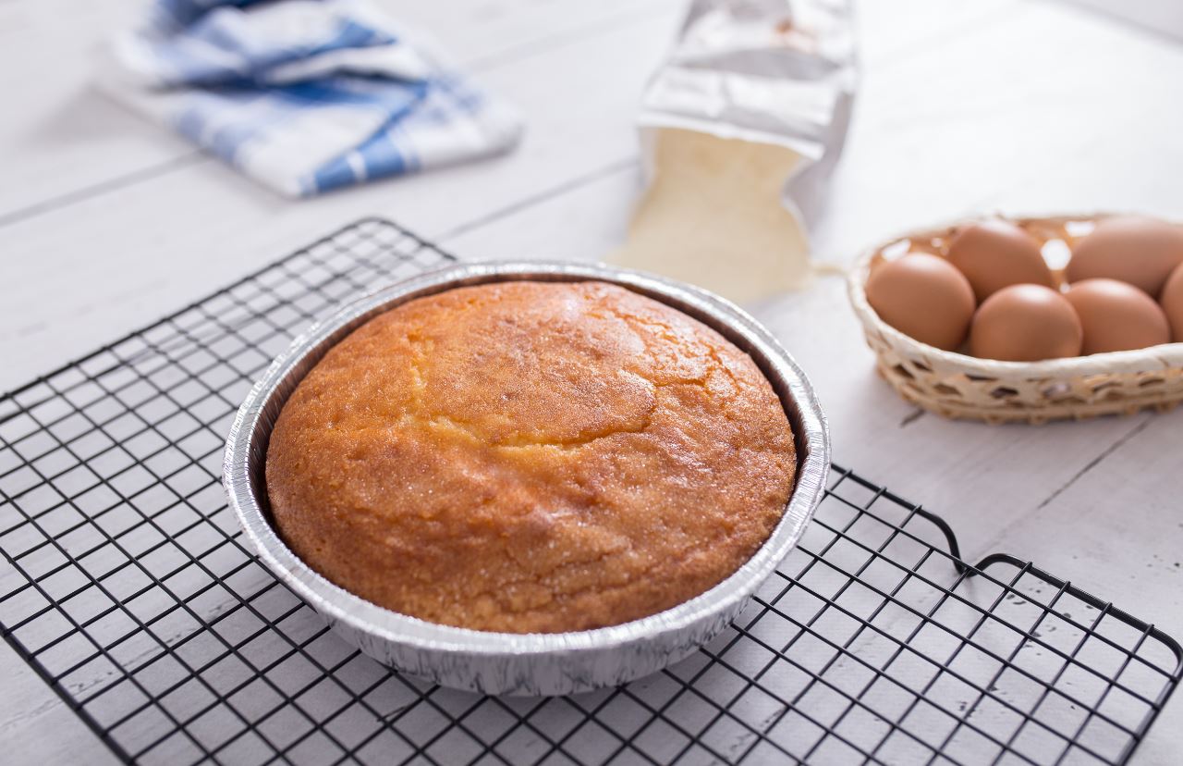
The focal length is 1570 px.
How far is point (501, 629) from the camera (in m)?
0.529
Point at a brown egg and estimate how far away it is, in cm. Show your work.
Location: (1026, 326)
Opposite edges: (970, 328), (1079, 324)
Apparent span = √((1079 - 970)² + (328 - 324)²) = 109 px
Actual span ≈ 4.6 cm
Depth = focal length × actual span / apparent span = 1570 × 4.6 / 109 = 66.3 cm
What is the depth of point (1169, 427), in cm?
70.7
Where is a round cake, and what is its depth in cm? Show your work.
Location: (529, 460)
Opposite edges: (266, 466), (791, 449)
Apparent span = √((791 - 266)² + (466 - 449)²) = 525 px
Actual span ≈ 19.1 cm
Depth = focal length × actual span / apparent span = 1570 × 19.1 / 525 = 57.1 cm
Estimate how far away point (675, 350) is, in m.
0.617
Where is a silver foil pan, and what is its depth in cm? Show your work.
Location: (522, 650)
Opposite edges: (243, 523), (820, 499)
Apparent span = √((820 - 243)² + (523 - 499)²) = 577 px
Actual span ≈ 19.8 cm
Depth = focal length × actual span / apparent span = 1570 × 19.8 / 577 = 53.9 cm
